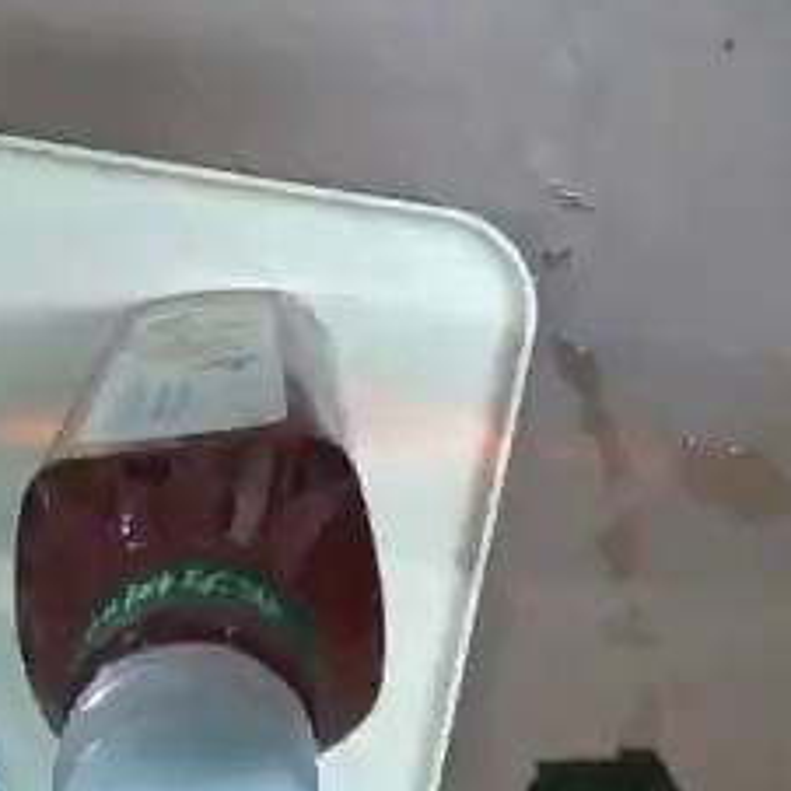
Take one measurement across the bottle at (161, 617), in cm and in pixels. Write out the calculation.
True span ≈ 6.8 cm
Edge pixels: (23, 637), (380, 586)
Span in the image = √((380 − 23)² + (637 − 586)²) = 361 px
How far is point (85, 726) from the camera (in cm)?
19.9
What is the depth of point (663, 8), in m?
0.415
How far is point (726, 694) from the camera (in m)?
0.468
